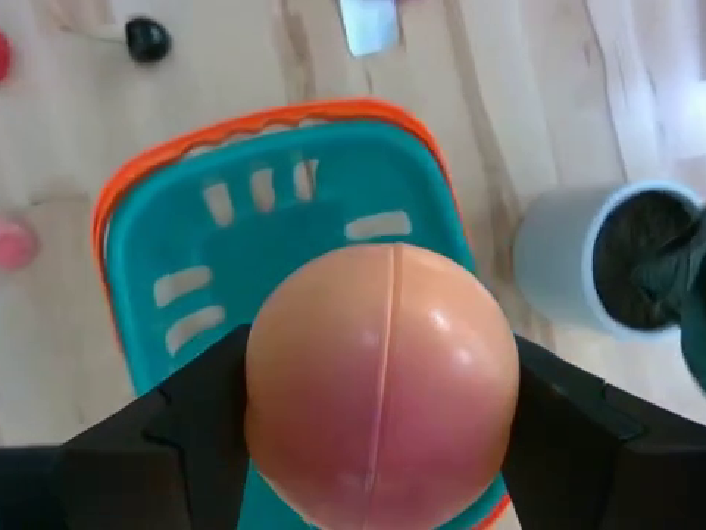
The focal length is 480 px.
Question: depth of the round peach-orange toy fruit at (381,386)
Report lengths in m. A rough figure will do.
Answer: 0.08 meters.

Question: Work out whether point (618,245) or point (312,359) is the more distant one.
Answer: Point (618,245).

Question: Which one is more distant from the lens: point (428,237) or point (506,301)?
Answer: Point (506,301).

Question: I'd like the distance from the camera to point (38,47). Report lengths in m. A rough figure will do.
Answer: 0.27 meters.

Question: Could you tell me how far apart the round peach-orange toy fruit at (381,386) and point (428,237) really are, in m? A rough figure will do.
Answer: 0.19 meters.

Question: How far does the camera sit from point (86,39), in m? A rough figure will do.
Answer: 0.28 meters.

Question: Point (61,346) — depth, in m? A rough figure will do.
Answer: 0.28 meters.

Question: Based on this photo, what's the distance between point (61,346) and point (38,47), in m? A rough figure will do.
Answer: 0.18 meters.

